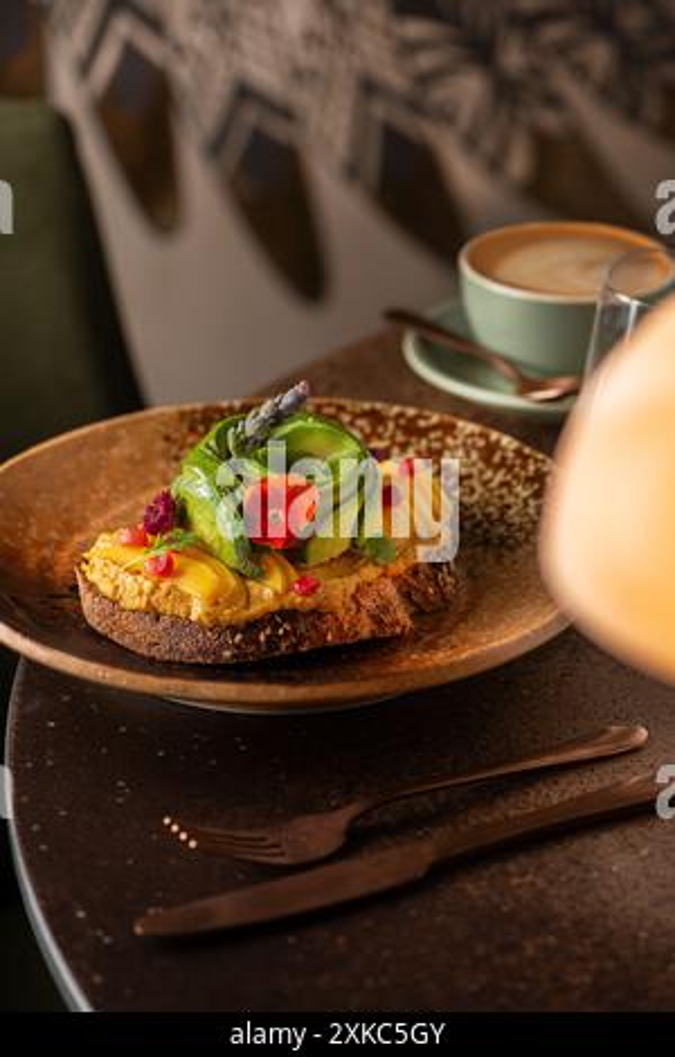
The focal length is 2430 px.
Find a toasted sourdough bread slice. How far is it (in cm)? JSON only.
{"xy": [280, 626], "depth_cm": 88.4}
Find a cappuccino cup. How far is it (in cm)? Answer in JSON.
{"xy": [541, 288], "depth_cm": 117.6}
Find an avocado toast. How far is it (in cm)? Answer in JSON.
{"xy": [271, 545], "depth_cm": 89.6}
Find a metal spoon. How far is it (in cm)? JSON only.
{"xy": [491, 358], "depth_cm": 117.0}
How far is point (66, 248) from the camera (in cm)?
128.7
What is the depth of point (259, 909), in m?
0.798
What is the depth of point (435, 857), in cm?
82.1
